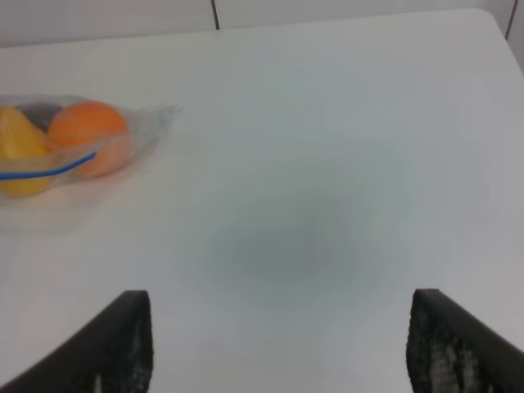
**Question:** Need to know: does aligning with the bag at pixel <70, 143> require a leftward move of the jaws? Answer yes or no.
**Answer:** yes

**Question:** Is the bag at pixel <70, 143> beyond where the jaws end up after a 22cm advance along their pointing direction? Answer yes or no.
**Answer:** yes

